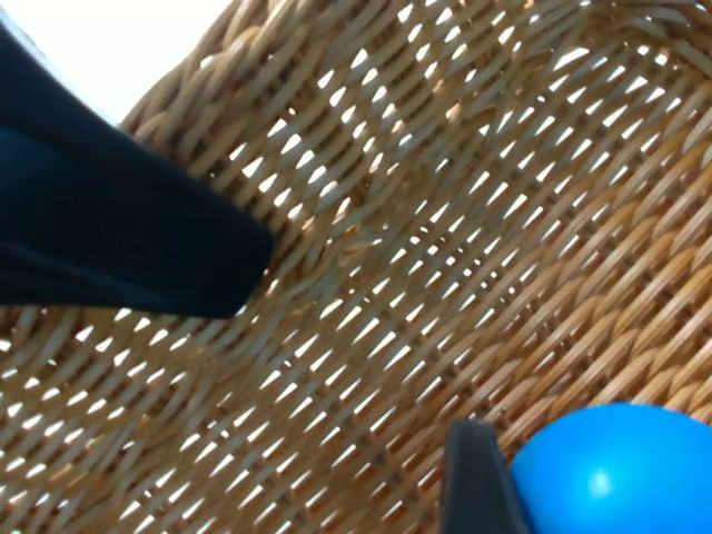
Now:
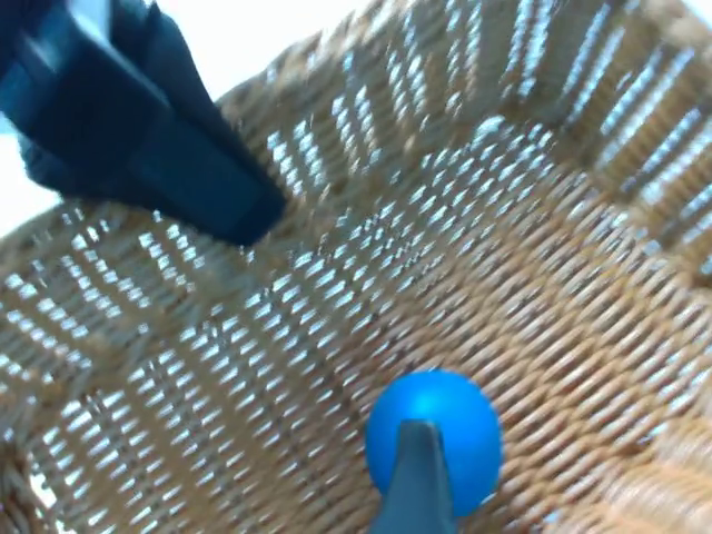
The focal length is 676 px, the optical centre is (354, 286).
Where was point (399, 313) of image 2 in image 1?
[485, 362]
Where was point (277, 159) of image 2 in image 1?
[253, 175]
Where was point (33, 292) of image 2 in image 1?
out of view
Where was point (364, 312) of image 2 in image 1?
[432, 368]
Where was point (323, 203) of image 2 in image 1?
[341, 220]
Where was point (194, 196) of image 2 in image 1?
[116, 262]
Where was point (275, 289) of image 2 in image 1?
[298, 355]
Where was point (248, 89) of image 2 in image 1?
[177, 82]
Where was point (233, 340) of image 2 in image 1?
[251, 440]
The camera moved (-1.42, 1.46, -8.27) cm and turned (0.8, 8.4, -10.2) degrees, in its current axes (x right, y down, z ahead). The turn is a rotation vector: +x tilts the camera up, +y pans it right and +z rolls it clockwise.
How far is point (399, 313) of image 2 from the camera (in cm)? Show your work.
Match in image 1: (485, 362)
Lens distortion: small
With the camera's turn undone = (485, 362) rotated by (-0.8, -8.4, 10.2) degrees = (369, 383)
Parallax in y = 383 - 313 = 70 px
Pixels from centre = 383 - 286 = 97 px
Depth = (focal length * move down - pixels from centre * move ahead) / parallax = (676 * 1.46 - 97 * (-8.27)) / 70 = (986.96 - (-802.19)) / 70 = 1789.15 / 70 = 25.6 cm
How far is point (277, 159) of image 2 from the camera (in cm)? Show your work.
Match in image 1: (253, 175)
Lens distortion: small
With the camera's turn undone = (253, 175) rotated by (-0.8, -8.4, 10.2) degrees = (171, 156)
Parallax in x = 171 - 277 = -106 px
Pixels from centre = 171 - 354 = -183 px
Depth = (focal length * move right - pixels from centre * move ahead) / parallax = (676 * (-1.42) - (-183) * (-8.27)) / (-106) = (-959.92 - 1513.41) / (-106) = -2473.33 / (-106) = 23.3 cm
